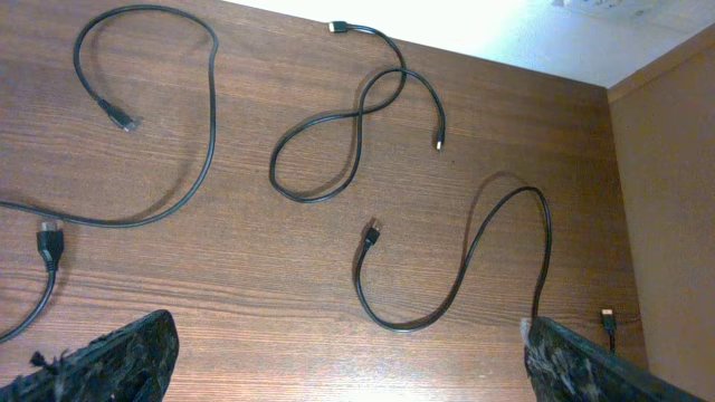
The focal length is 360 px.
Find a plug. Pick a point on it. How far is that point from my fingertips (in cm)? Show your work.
Where the fingertips would meet: at (353, 333), depth ≈ 9.5 cm
Plug: at (50, 236), depth ≈ 37.3 cm
Ahead = object depth - fingertip depth = 37.3 - 9.5 = 27.8 cm
Right of the fingertips ≈ -31.5 cm
Down from the fingertips ≈ 0.3 cm
Straight-line distance = √(ahead² + right² + down²) = √(27.8² + (-31.5)² + 0.3²) = 42.0 cm
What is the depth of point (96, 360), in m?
0.07
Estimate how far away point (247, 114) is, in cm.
47.3
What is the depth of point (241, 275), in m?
0.42
